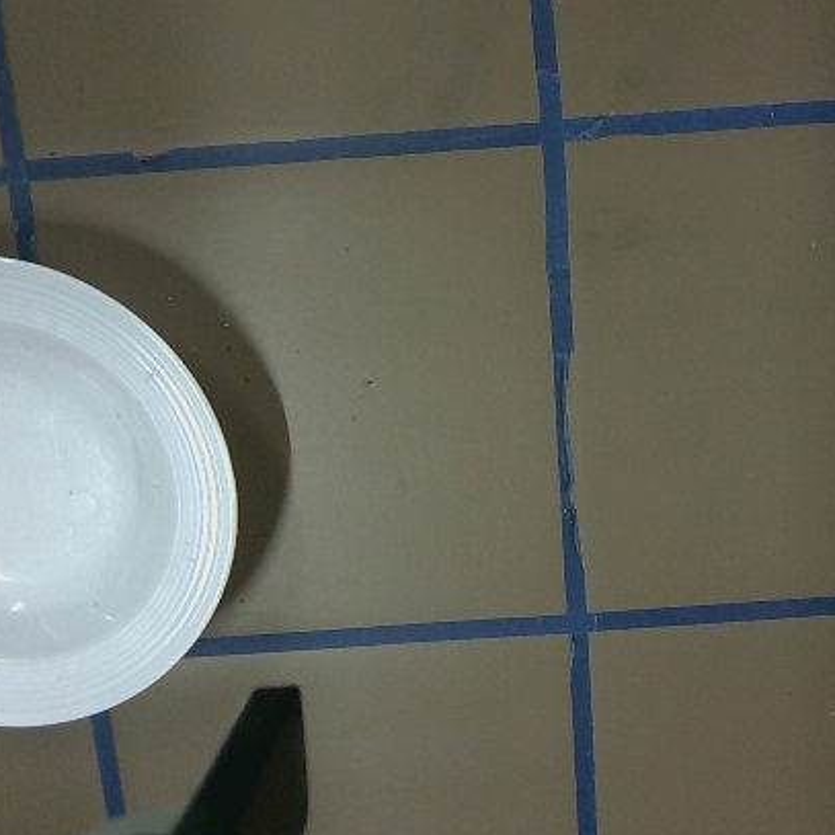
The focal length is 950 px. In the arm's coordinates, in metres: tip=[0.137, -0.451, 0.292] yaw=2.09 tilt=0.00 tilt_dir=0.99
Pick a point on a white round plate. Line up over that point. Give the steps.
White round plate: pixel (46, 483)
Going straight down, the gripper lands at: (542, 408)
Gap right in the picture: about -0.238 m
Gap up in the picture: about -0.030 m
Picture right, in the arm's axes = (cos(yaw), sin(yaw)) = (cos(2.09), sin(2.09)) = (-0.496, 0.868)
Picture up, in the arm's axes = (-sin(yaw), cos(yaw)) = (-0.868, -0.496)
Move = gap right * picture right + gap up * picture up = -0.238 * (-0.496, 0.868) + (-0.030) * (-0.868, -0.496) = (0.144, -0.192) m
Target = tip + move = (0.137, -0.451) + (0.144, -0.192) = (0.281, -0.643) m
Distance to move = sqrt(0.144^2 + (-0.192)^2) = 0.240 m
Lined up already (within 0.02 m)? 0.240 >= 0.02, so no
